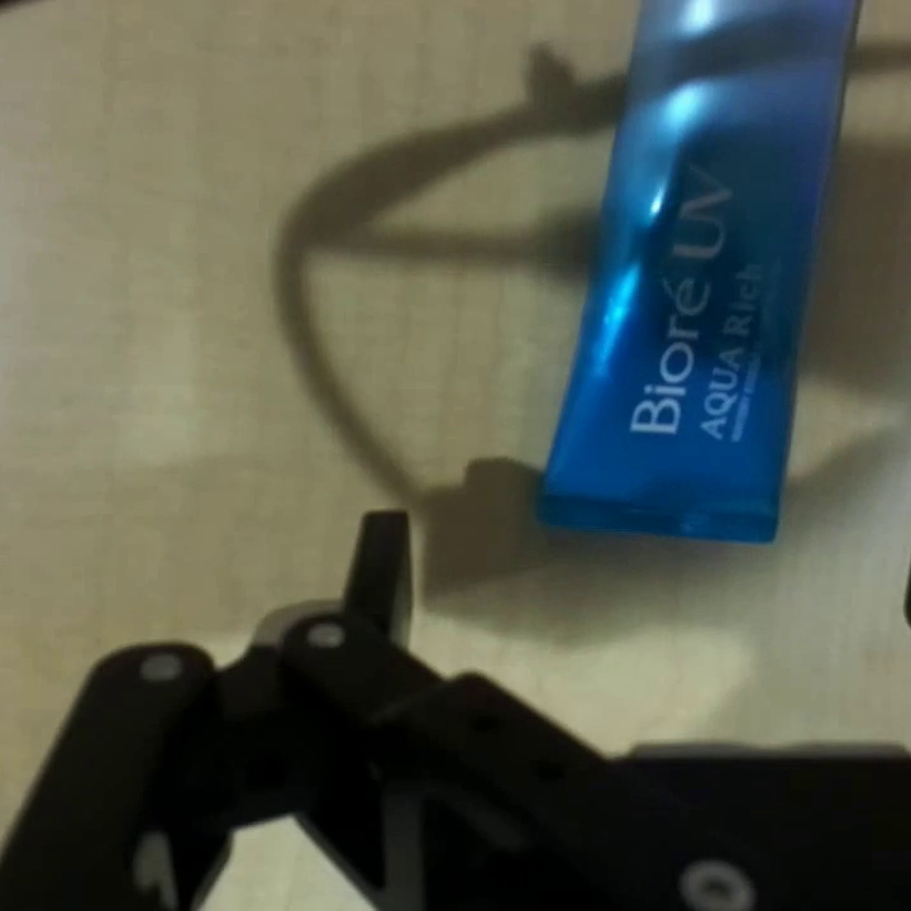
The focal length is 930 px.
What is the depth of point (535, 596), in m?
0.211
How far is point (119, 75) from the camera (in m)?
0.173
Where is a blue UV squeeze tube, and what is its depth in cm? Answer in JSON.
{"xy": [675, 413], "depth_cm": 19.3}
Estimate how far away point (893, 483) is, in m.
0.224
